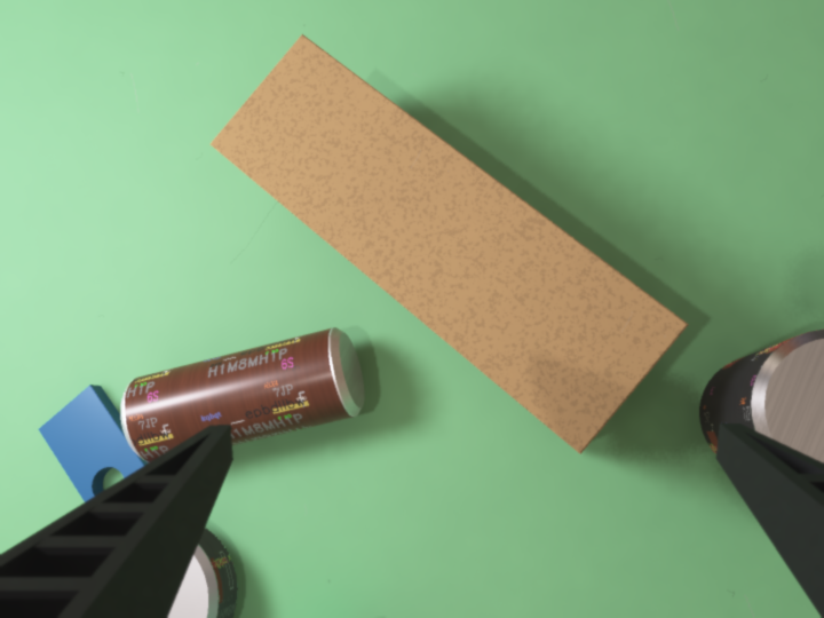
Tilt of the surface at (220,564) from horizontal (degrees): 90
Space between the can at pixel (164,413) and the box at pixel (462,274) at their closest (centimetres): 3
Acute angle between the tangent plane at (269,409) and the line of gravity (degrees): 59
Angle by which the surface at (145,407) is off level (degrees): 7
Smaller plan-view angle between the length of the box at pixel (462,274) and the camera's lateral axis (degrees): 41
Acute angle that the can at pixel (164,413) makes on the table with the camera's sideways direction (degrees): 13
